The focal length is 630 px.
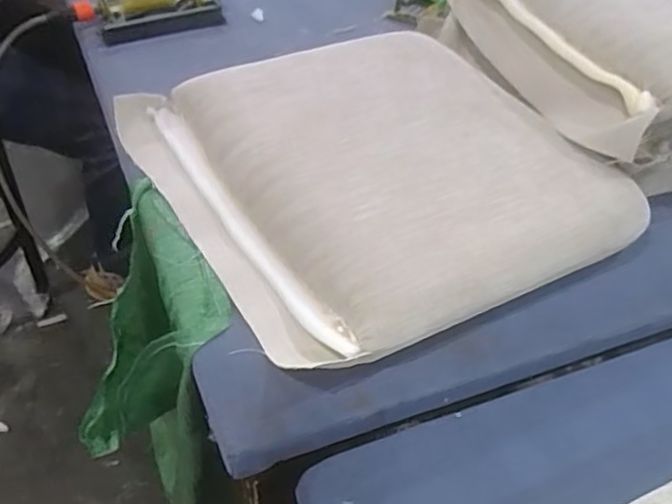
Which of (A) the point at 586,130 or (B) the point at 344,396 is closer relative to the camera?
(B) the point at 344,396

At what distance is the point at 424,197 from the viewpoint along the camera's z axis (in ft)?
2.016

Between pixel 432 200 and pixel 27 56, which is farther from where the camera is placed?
pixel 27 56

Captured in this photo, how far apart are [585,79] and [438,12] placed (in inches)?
14.17

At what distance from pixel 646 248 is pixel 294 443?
17.31 inches

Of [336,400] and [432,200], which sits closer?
[336,400]

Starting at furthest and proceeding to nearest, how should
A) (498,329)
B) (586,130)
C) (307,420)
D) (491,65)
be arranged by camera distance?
(491,65)
(586,130)
(498,329)
(307,420)

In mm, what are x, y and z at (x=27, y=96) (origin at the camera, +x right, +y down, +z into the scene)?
(-539, -267, 1142)

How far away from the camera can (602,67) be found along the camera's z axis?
0.685 m

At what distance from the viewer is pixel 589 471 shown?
52.6 cm

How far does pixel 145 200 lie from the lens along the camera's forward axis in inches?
26.62

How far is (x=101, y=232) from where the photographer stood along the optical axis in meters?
1.618

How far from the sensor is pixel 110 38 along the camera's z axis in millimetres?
930

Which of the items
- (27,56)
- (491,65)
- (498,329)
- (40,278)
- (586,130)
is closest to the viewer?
(498,329)

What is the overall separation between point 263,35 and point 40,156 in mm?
1179

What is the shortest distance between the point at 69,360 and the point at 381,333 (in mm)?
1150

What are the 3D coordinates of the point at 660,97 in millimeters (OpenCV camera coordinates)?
(323, -151, 632)

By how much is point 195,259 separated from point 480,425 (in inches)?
12.21

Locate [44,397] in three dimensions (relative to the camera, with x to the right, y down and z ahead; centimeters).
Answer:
(-62.6, 31.9, 135.1)

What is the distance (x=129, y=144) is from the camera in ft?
2.414

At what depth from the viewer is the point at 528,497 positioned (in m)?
0.501

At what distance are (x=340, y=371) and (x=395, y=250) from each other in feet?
0.387

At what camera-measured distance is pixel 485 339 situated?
1.862 feet
